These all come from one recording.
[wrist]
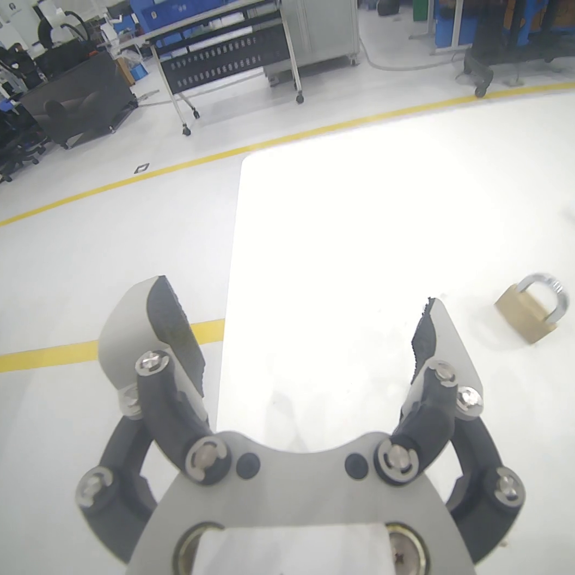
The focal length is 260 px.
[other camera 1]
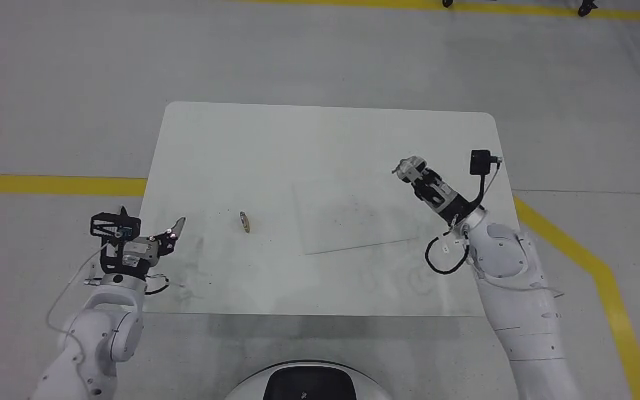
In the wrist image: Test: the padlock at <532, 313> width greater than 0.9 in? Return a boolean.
true
